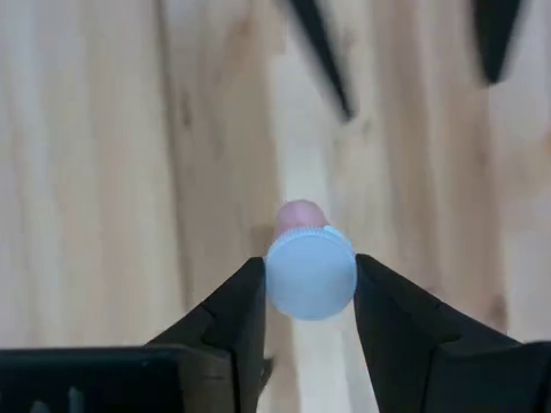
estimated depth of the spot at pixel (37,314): 21.6 centimetres.
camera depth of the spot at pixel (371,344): 8.8 centimetres.
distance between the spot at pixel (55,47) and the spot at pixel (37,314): 15.6 centimetres.
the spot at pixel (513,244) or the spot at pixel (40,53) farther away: The spot at pixel (513,244).
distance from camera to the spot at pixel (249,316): 7.5 centimetres.
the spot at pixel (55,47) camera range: 20.8 centimetres.
